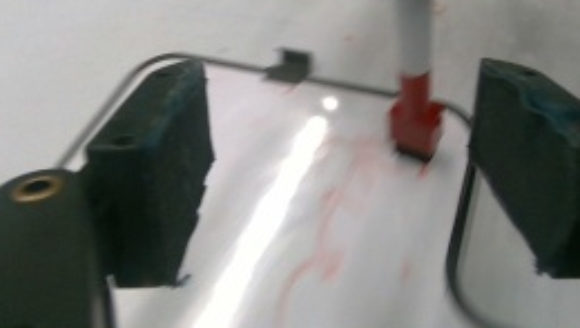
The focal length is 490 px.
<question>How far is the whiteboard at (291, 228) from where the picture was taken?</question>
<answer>~173 mm.</answer>
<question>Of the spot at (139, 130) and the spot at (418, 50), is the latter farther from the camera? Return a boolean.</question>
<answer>True</answer>
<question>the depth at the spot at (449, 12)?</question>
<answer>~228 mm.</answer>
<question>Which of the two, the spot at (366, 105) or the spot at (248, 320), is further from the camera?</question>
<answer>The spot at (366, 105).</answer>
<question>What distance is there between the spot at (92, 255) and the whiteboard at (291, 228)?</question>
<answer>~110 mm.</answer>
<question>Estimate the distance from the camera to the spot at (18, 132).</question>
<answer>~230 mm.</answer>
